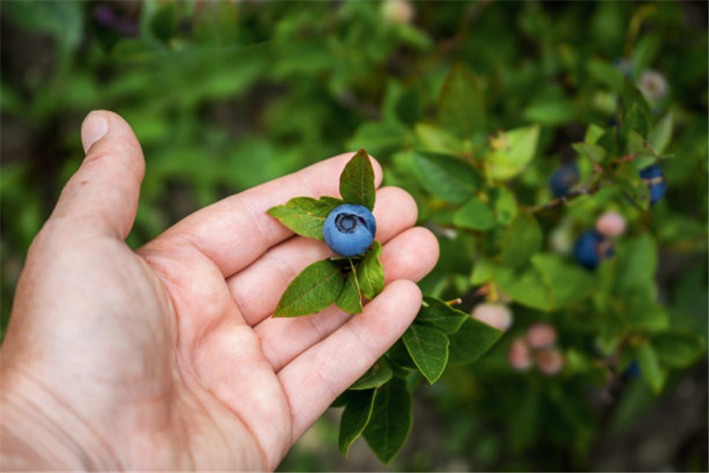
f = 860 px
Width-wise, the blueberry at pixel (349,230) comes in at 16 mm.
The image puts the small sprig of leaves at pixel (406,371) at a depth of 267 mm.
